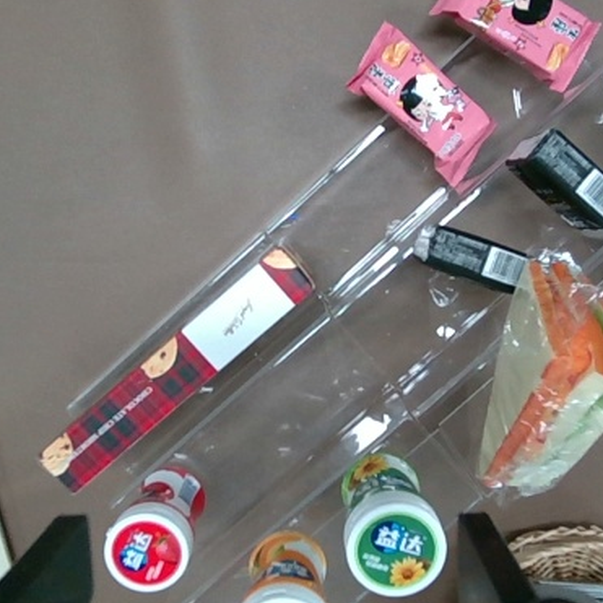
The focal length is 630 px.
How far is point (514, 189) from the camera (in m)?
0.540
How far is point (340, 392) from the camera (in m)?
0.564
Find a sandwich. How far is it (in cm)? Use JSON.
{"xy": [574, 364], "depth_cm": 31.2}
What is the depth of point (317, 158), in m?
0.538
